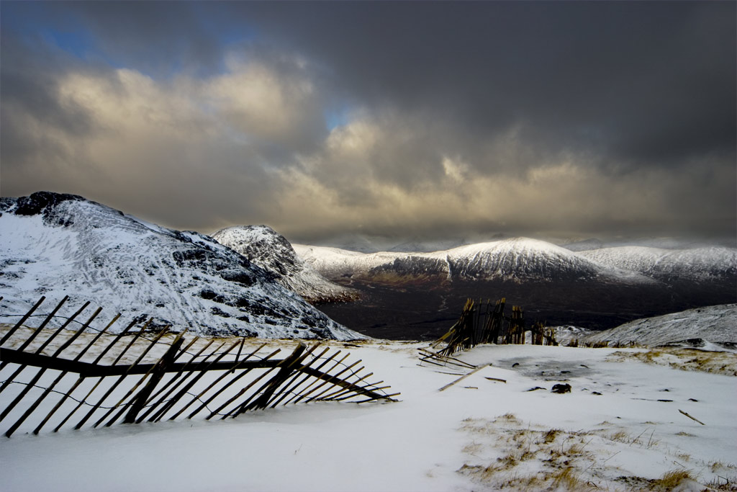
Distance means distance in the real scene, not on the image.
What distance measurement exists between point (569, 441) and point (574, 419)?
1584 millimetres

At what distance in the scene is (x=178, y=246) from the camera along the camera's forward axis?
125ft

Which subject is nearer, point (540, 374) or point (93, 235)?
point (540, 374)

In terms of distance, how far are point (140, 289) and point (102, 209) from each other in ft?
58.6

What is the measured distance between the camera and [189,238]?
52.7m

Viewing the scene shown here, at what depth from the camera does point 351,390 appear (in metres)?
5.23

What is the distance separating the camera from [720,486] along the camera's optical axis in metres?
2.27

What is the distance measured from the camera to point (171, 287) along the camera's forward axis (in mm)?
32406

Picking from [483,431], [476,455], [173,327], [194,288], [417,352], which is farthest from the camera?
[194,288]

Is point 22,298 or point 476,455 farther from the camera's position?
point 22,298

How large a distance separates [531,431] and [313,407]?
298 centimetres

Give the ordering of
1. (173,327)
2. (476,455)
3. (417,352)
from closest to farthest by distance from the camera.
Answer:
1. (476,455)
2. (417,352)
3. (173,327)

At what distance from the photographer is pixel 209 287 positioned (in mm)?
34750

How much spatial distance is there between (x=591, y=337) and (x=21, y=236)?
57142 mm

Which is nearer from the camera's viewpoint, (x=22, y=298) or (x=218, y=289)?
(x=22, y=298)

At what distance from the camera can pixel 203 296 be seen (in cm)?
3334

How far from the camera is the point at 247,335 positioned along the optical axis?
28344mm

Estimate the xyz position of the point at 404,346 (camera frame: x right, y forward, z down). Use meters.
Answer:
(1.72, 15.38, 4.73)

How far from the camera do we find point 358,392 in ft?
17.6

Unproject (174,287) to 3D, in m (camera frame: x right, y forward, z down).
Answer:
(-19.45, 32.59, 4.19)

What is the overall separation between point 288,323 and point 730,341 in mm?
33477

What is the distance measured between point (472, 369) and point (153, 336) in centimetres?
1322

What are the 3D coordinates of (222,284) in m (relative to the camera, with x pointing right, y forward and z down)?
(-16.39, 36.38, 4.27)
